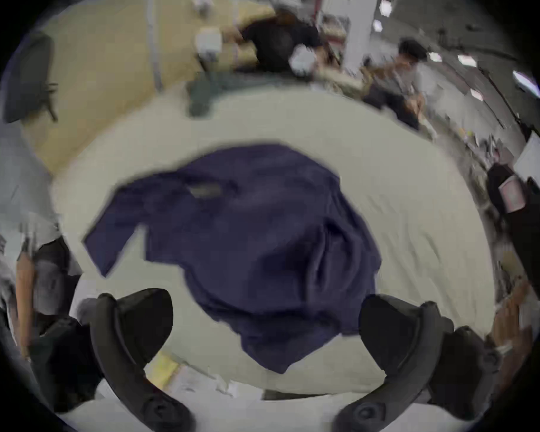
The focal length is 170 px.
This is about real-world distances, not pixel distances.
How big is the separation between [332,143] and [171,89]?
685 millimetres

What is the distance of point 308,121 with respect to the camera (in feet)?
1.418

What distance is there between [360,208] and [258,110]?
1.255ft

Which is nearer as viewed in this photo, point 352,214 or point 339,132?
point 352,214

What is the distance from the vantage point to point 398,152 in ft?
1.504

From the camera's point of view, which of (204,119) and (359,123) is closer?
(204,119)

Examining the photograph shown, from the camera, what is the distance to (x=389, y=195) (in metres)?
0.333

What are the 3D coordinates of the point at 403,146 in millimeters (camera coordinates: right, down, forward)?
(538, -276, 498)

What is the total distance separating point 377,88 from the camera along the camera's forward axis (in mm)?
957

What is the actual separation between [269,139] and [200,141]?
15.9 centimetres

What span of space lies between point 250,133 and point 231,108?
155 millimetres

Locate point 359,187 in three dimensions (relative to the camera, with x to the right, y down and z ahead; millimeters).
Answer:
(194, -61, 327)

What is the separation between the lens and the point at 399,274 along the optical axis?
0.793 ft

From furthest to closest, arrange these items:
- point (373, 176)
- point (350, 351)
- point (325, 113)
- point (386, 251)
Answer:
point (325, 113) → point (373, 176) → point (386, 251) → point (350, 351)

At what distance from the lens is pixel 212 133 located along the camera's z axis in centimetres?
35.4

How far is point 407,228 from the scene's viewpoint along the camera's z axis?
0.295 meters

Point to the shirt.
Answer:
(244, 231)

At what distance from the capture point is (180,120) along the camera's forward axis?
378mm
